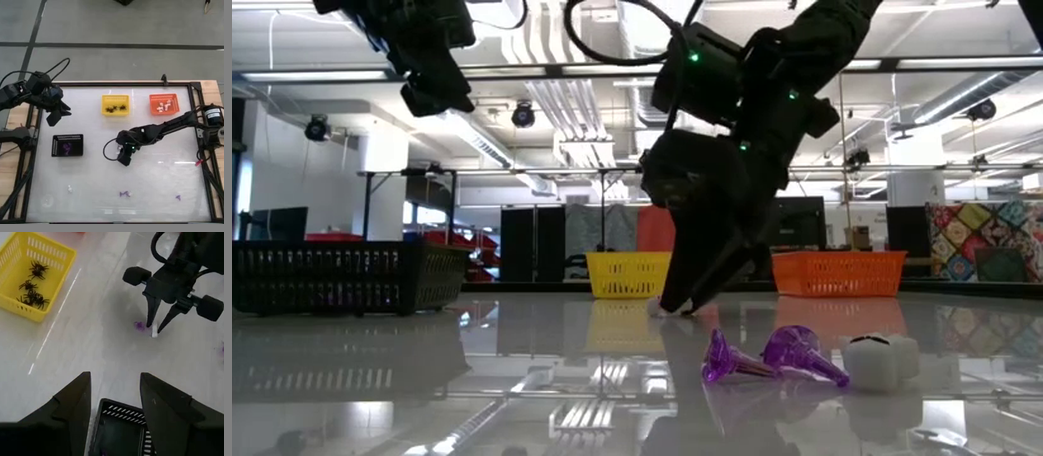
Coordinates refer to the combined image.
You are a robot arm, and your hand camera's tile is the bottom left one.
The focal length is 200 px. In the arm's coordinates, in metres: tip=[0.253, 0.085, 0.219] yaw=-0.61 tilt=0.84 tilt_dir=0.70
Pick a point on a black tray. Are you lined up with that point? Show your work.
Black tray: at (119, 431)
Going straight down, the gripper lands at: (64, 421)
Error right in the image ≈ 0.088 m
Error up in the image ≈ -0.013 m
Image right, in the arm's axes = (cos(yaw), sin(yaw)) = (cos(-0.61), sin(-0.61)) = (0.820, -0.573)
Image up, in the arm's axes = (-sin(yaw), cos(yaw)) = (0.573, 0.820)
Move = error right × image right + error up × image up = 0.088 × (0.820, -0.573) + (-0.013) × (0.573, 0.820) = (0.065, -0.061) m
Goal = tip + move = (0.253, 0.085) + (0.065, -0.061) = (0.318, 0.024) m
Length of the move = √(0.065² + (-0.061)²) = 0.089 m
Lined up (within 0.02 m)? 0.089 ≥ 0.02, so no
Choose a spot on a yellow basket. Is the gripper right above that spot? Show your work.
Yellow basket: at (24, 275)
Going straight down, the gripper lands at: (64, 421)
Error right in the image ≈ -0.097 m
Error up in the image ≈ 0.253 m
Image right, in the arm's axes = (cos(yaw), sin(yaw)) = (cos(-0.61), sin(-0.61)) = (0.820, -0.573)
Image up, in the arm's axes = (-sin(yaw), cos(yaw)) = (0.573, 0.820)
Move = error right × image right + error up × image up = -0.097 × (0.820, -0.573) + 0.253 × (0.573, 0.820) = (0.065, 0.263) m
Goal = tip + move = (0.253, 0.085) + (0.065, 0.263) = (0.318, 0.348) m
Length of the move = √(0.065² + 0.263²) = 0.271 m
Lined up (within 0.02 m)? 0.271 ≥ 0.02, so no
